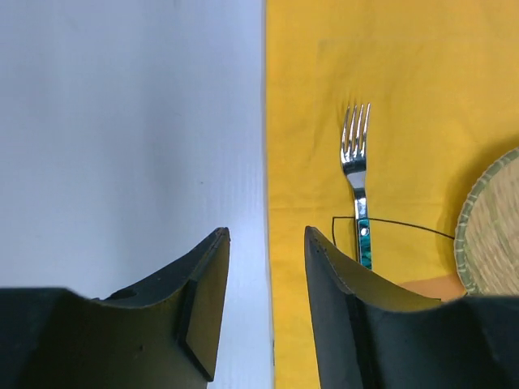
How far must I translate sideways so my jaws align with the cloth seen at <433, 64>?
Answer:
Right: 5.8 in
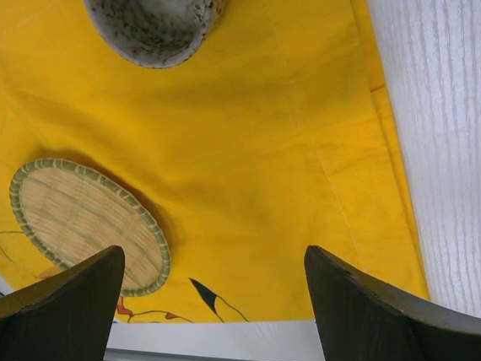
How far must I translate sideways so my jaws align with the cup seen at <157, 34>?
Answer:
Left: 1.4 in
